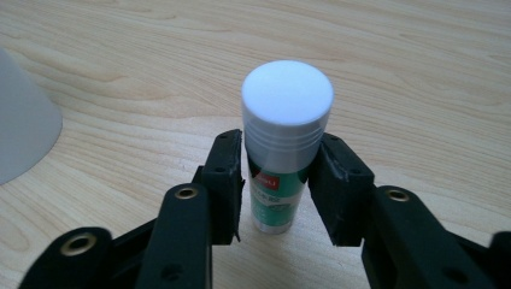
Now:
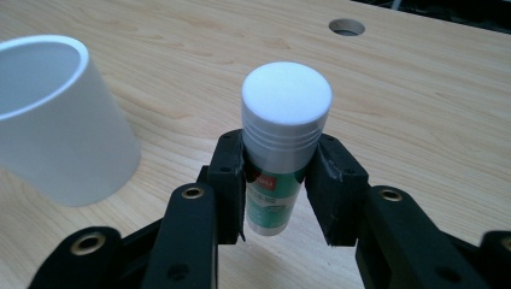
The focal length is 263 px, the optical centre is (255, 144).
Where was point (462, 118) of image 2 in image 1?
[428, 58]
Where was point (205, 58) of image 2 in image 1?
[143, 14]
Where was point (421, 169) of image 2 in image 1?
[387, 112]
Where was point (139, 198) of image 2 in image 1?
[58, 173]
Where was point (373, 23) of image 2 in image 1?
out of view
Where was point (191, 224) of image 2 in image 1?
on the gripper
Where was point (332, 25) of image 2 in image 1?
out of view
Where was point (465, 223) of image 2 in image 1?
[436, 164]
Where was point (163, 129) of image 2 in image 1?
[91, 94]
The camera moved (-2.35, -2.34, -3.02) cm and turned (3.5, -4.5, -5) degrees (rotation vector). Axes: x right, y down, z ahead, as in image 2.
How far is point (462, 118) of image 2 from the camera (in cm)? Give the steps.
Match in image 1: (428, 58)
Lens distortion: small
Corrected for the turn = (428, 58) rotated by (-3.5, 4.5, 5) degrees = (463, 88)
Parallax in y = 88 − 118 = -30 px
Pixels from centre = 88 − 144 = -56 px
Depth = (focal length × move down − pixels from centre × move ahead) / parallax = (263 × (-2.34) − (-56) × (-3.02)) / (-30) = (-615.42 − 169.12) / (-30) = -784.54 / (-30) = 26.2 cm
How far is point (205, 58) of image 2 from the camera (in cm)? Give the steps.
Match in image 1: (143, 14)
Lens distortion: small
Corrected for the turn = (143, 14) rotated by (-3.5, 4.5, 5) degrees = (180, 29)
Parallax in y = 29 − 58 = -29 px
Pixels from centre = 29 − 144 = -115 px
Depth = (focal length × move down − pixels from centre × move ahead) / parallax = (263 × (-2.34) − (-115) × (-3.02)) / (-29) = (-615.42 − 347.3) / (-29) = -962.72 / (-29) = 33.2 cm
